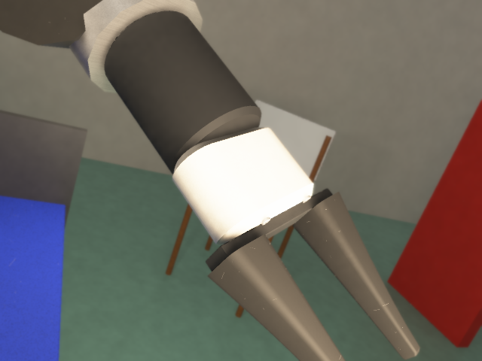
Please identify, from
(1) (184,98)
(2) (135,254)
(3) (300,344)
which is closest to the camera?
(3) (300,344)

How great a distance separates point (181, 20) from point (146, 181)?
8.990 feet

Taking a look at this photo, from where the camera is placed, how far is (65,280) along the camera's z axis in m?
1.648

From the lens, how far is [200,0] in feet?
9.020

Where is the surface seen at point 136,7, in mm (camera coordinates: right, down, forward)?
(-52, -87, 209)

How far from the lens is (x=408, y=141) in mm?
3810

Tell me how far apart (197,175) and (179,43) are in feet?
0.233

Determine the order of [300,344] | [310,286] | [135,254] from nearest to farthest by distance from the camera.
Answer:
1. [300,344]
2. [135,254]
3. [310,286]

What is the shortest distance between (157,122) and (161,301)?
1.631 m

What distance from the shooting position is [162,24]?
0.213m

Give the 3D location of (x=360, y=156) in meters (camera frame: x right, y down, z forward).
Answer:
(1.062, -0.211, 3.698)

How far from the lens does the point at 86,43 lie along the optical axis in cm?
21.7

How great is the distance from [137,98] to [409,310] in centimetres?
255.4

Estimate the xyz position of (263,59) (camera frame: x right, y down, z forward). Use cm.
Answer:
(16.9, -89.3, 305.0)

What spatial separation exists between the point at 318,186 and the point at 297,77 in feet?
3.303

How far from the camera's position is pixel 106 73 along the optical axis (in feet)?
0.750

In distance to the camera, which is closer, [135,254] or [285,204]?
[285,204]

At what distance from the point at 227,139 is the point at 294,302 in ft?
0.273

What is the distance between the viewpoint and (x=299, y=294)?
0.179 m

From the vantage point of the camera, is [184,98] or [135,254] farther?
[135,254]

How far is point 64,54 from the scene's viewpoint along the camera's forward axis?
261.6 centimetres

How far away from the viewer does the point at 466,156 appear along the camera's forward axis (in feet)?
7.665

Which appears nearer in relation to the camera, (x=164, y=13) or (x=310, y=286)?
(x=164, y=13)
